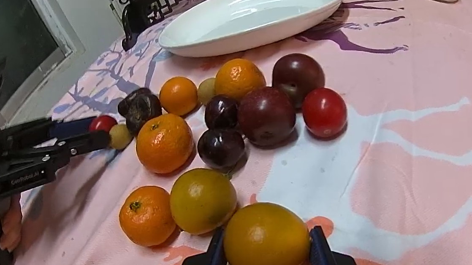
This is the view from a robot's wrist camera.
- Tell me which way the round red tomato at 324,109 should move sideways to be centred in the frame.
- Left
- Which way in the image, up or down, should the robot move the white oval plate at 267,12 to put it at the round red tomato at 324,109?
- Down
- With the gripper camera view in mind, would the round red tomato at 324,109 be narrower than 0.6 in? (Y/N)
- N
